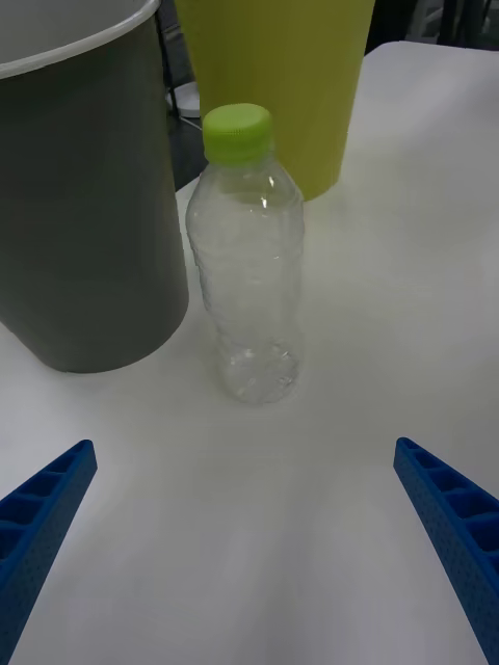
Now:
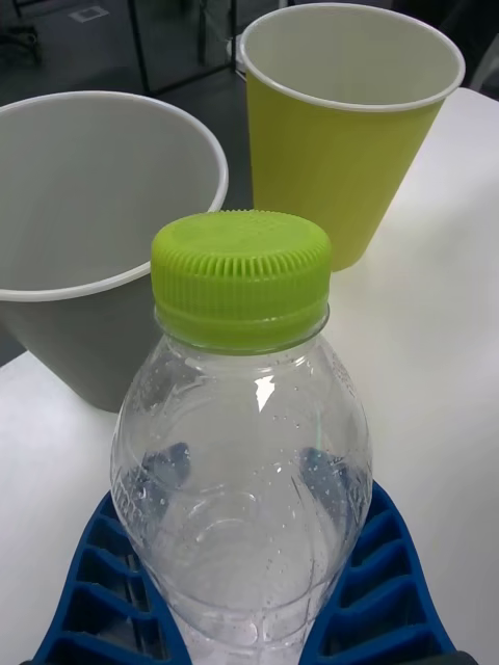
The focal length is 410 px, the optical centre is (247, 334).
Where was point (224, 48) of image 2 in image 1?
[164, 100]
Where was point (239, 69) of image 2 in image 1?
[183, 115]
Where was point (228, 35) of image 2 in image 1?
[166, 89]
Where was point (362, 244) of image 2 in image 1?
[331, 161]
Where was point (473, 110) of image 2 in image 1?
[410, 57]
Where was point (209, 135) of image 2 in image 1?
out of view
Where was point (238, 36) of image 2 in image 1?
[176, 88]
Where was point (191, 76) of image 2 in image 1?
hidden
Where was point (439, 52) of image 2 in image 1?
out of view
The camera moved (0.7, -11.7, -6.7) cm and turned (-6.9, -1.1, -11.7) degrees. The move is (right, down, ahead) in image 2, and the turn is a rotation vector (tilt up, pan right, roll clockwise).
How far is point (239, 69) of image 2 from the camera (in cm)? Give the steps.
In image 1: (183, 115)
Lens distortion: small
With the camera's turn undone = (183, 115) rotated by (6.9, 1.1, 11.7) degrees = (241, 39)
Parallax in y = 39 - 69 = -30 px
Pixels from centre = 39 - 334 = -295 px
Depth = (focal length * move down - pixels from centre * move ahead) / parallax = (410 * (-11.7) - (-295) * (-6.7)) / (-30) = (-4797 - 1976.5) / (-30) = -6773.5 / (-30) = 225.8 cm
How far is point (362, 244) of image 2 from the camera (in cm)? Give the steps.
In image 1: (331, 161)
Lens distortion: small
With the camera's turn undone = (331, 161) rotated by (6.9, 1.1, 11.7) degrees = (385, 122)
Parallax in y = 122 - 244 = -122 px
Pixels from centre = 122 - 334 = -212 px
Depth = (focal length * move down - pixels from centre * move ahead) / parallax = (410 * (-11.7) - (-212) * (-6.7)) / (-122) = (-4797 - 1420.4) / (-122) = -6217.4 / (-122) = 51.0 cm
